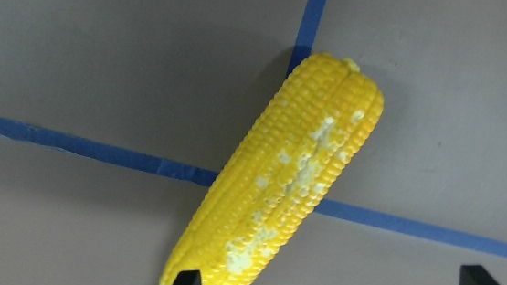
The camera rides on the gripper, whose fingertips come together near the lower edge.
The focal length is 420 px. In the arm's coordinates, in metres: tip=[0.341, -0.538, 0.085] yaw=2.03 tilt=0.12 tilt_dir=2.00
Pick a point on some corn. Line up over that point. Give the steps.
Corn: at (283, 197)
Spot straight below the gripper: (306, 224)
Gap right in the picture: about -0.012 m
Gap up in the picture: about 0.018 m
Picture right, in the arm's axes = (cos(yaw), sin(yaw)) = (cos(2.03), sin(2.03)) = (-0.443, 0.896)
Picture up, in the arm's axes = (-sin(yaw), cos(yaw)) = (-0.896, -0.443)
Move = gap right * picture right + gap up * picture up = -0.012 * (-0.443, 0.896) + 0.018 * (-0.896, -0.443) = (-0.011, -0.019) m
New position = tip + move = (0.341, -0.538) + (-0.011, -0.019) = (0.330, -0.557) m
Length of the move = sqrt((-0.011)^2 + (-0.019)^2) = 0.022 m
Lined up before moving (within 0.02 m)? 0.022 >= 0.02, so no
